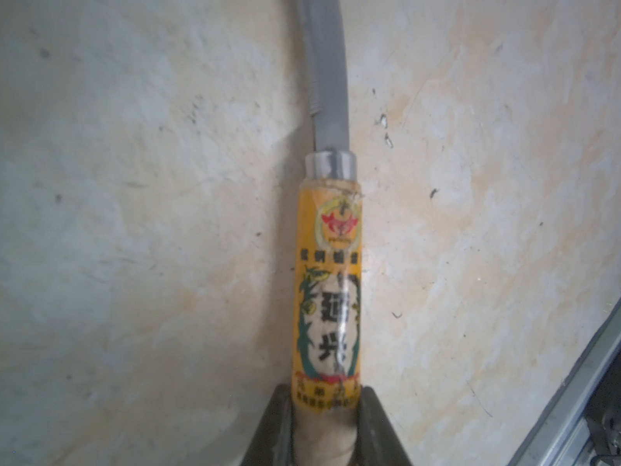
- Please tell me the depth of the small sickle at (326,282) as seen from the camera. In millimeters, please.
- 71 mm
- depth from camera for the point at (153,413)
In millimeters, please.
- 75 mm
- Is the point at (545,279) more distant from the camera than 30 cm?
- no
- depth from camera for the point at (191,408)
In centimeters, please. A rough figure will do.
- 8 cm
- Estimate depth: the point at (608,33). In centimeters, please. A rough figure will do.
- 15 cm
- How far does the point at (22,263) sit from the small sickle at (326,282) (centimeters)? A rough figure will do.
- 7 cm
